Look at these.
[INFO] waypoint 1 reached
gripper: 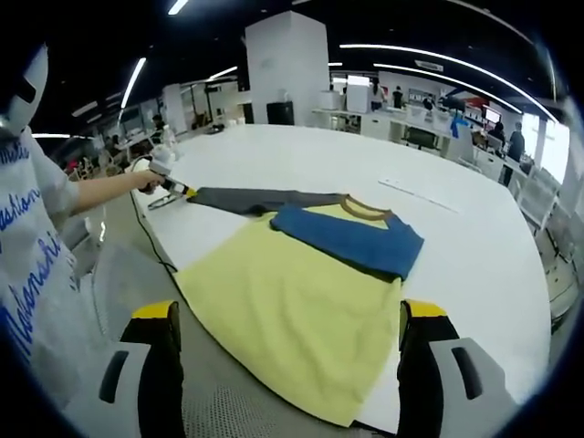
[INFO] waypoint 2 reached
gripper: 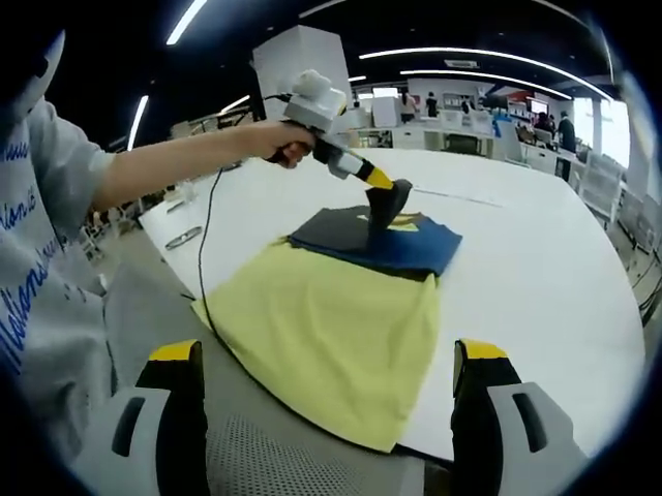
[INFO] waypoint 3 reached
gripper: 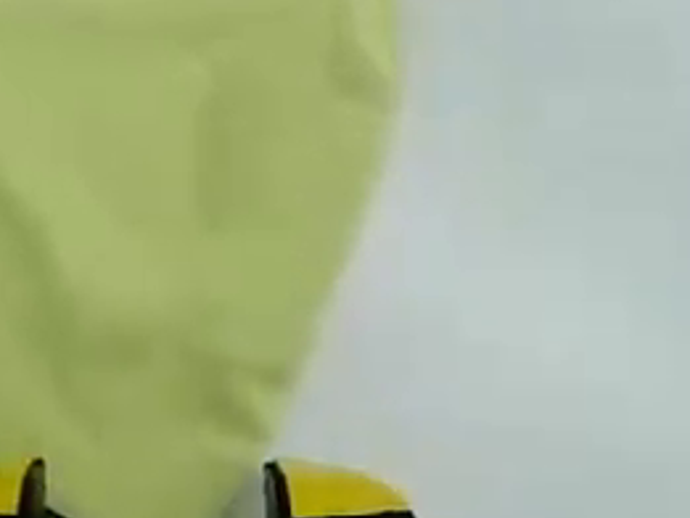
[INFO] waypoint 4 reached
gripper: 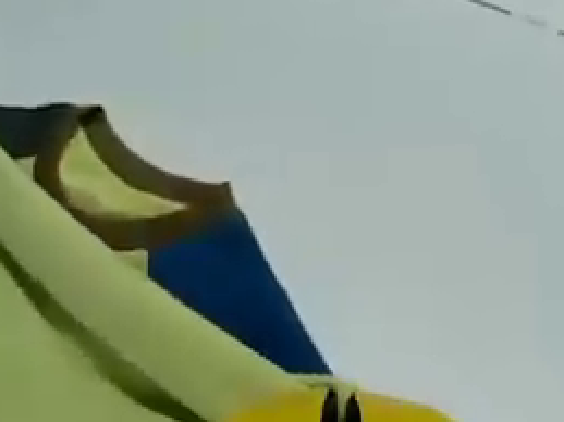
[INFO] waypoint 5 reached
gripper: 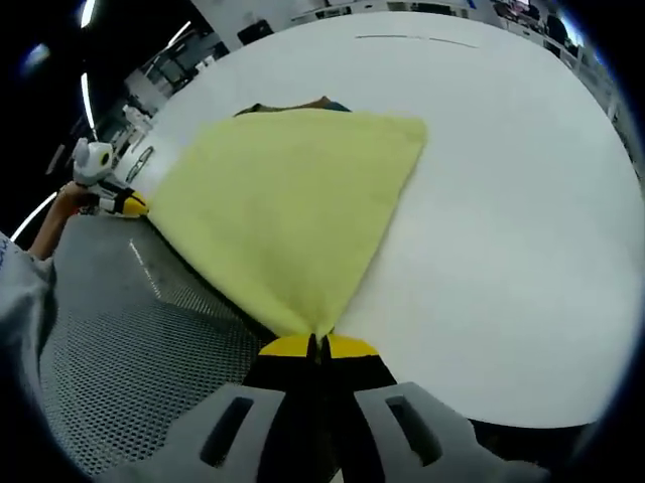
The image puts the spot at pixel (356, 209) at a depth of 14 cm.
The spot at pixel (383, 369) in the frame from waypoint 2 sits 20 cm from the camera.
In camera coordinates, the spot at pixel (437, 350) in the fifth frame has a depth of 9 cm.
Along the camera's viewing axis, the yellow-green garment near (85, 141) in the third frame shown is 16 cm out.
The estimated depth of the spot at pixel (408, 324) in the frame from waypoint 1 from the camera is 8 cm.
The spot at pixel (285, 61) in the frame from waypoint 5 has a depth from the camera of 36 cm.
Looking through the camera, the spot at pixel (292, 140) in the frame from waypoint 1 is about 101 cm away.
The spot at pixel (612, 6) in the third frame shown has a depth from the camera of 20 cm.
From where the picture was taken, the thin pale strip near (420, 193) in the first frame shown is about 50 cm away.
